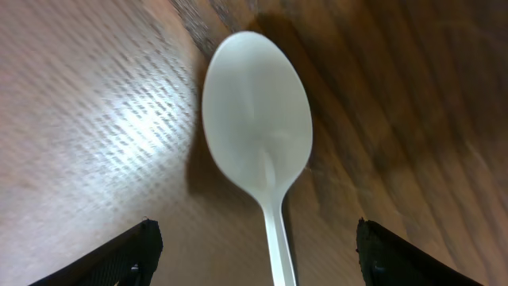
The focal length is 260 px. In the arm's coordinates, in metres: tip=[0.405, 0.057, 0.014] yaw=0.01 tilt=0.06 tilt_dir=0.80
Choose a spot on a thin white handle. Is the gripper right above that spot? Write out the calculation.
Thin white handle: pixel (282, 273)
Going straight down, the gripper lands at: (252, 197)
Offset right in the image ≈ 0.017 m
Offset up in the image ≈ -0.044 m
Image right, in the arm's axes = (cos(yaw), sin(yaw)) = (cos(0.01), sin(0.01)) = (1.000, 0.010)
Image up, in the arm's axes = (-sin(yaw), cos(yaw)) = (-0.010, 1.000)
Move = offset right * image right + offset up * image up = 0.017 * (1.000, 0.010) + (-0.044) * (-0.010, 1.000) = (0.017, -0.044) m
Goal = tip + move = (0.405, 0.057) + (0.017, -0.044) = (0.422, 0.013) m
Distance to move = sqrt(0.017^2 + (-0.044)^2) = 0.047 m
Lined up (within 0.02 m)? 0.047 >= 0.02, so no
